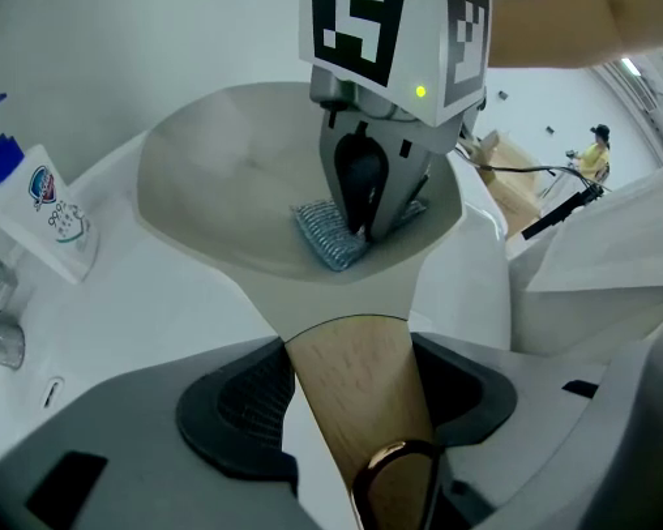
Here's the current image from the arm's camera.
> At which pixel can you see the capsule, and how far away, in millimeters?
I'd need a view that shows the capsule, and this one doesn't.
> What depth does the camera see pixel (363, 343) at?
96 millimetres
> Give the pixel coordinates of a scrubber.
(330, 233)
> I'm wondering how far pixel (179, 157) is from pixel (313, 159).
175 millimetres
